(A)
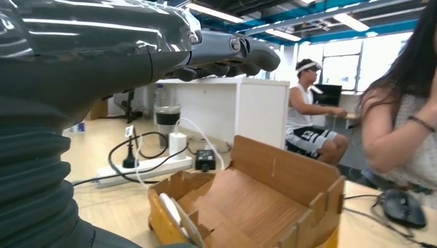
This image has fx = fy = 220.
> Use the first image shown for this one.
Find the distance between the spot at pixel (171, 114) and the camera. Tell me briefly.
I'd say 692 mm.
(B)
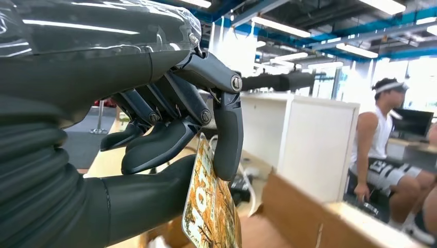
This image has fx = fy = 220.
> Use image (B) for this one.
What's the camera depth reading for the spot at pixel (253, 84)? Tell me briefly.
502 mm.
